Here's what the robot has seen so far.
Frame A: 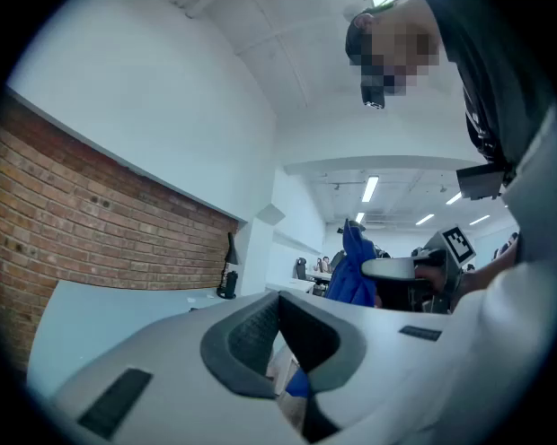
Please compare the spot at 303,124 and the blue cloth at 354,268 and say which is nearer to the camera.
The nearer to the camera, of the spot at 303,124 and the blue cloth at 354,268, is the blue cloth at 354,268.
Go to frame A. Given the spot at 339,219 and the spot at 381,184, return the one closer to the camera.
Of the spot at 339,219 and the spot at 381,184, the one in front from the camera's view is the spot at 381,184.
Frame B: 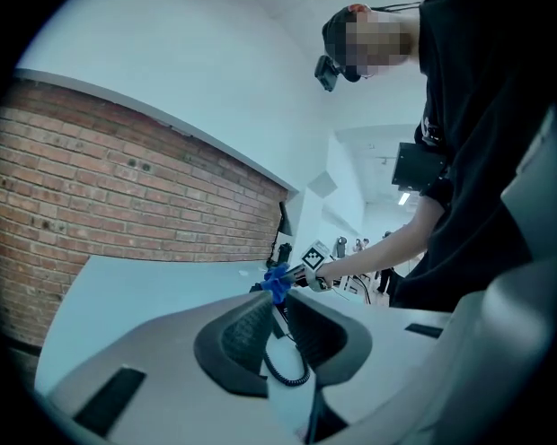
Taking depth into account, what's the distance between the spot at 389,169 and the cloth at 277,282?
Measured point to point, the spot at 389,169 and the cloth at 277,282 are 4.12 meters apart.
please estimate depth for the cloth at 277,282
The scene depth at the cloth at 277,282 is 0.44 meters.
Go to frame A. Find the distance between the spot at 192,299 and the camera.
The photo places the spot at 192,299 at a depth of 0.73 meters.
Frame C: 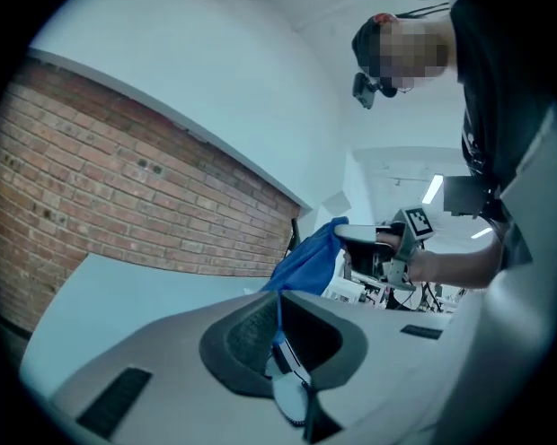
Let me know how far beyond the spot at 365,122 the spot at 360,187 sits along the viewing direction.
The distance from the camera to the spot at 360,187 exceeds that to the spot at 365,122 by 1.33 meters.
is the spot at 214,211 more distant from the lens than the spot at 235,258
No.
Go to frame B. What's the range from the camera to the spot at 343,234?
From the lens, the spot at 343,234 is about 3.13 meters away.
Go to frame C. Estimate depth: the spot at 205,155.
Along the camera's viewing axis, the spot at 205,155 is 0.61 meters out.
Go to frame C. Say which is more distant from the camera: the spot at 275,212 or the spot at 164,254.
Between the spot at 275,212 and the spot at 164,254, the one lying at greater depth is the spot at 275,212.
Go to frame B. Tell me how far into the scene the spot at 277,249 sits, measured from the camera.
The spot at 277,249 sits 1.05 meters from the camera.
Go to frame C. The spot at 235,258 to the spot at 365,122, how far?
Going straight from the spot at 235,258 to the spot at 365,122 covers 1.92 meters.
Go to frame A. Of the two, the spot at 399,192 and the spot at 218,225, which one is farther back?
Between the spot at 218,225 and the spot at 399,192, the one that lies farther from the camera is the spot at 399,192.
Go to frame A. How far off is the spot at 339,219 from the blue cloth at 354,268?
The real-world distance between the blue cloth at 354,268 and the spot at 339,219 is approximately 5.65 meters.
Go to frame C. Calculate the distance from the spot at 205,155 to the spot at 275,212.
The direct distance between the spot at 205,155 and the spot at 275,212 works out to 0.61 meters.
